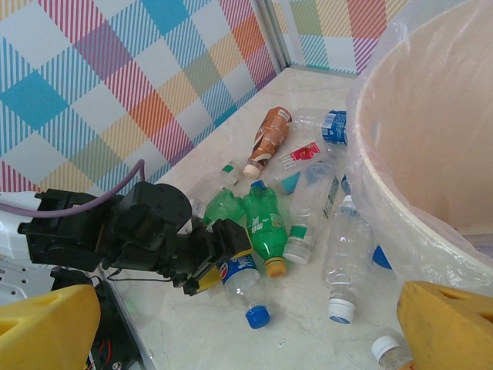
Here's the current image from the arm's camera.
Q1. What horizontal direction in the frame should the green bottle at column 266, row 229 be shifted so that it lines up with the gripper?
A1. left

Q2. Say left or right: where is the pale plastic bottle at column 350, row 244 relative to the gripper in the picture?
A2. right

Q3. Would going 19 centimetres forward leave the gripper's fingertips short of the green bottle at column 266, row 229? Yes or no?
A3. yes

